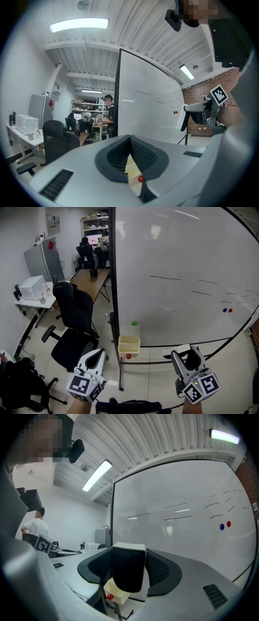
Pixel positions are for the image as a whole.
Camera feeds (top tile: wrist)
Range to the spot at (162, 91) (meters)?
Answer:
0.544 m
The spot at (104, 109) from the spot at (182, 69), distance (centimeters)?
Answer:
466.9 cm
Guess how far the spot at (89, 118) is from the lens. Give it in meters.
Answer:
1.927 m
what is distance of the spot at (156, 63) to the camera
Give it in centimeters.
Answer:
183.7 cm
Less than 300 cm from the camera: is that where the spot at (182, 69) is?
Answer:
yes
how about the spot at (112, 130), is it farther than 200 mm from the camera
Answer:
yes
